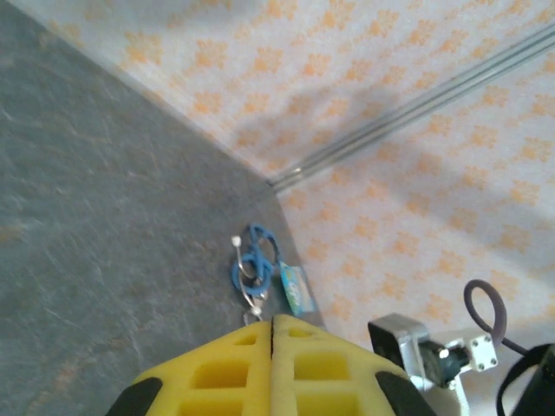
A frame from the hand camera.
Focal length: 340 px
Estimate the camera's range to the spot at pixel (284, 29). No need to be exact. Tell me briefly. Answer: About 501 mm from the camera.
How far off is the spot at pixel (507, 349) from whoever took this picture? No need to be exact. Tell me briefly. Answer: Estimated at 607 mm.
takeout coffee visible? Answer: No
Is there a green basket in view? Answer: No
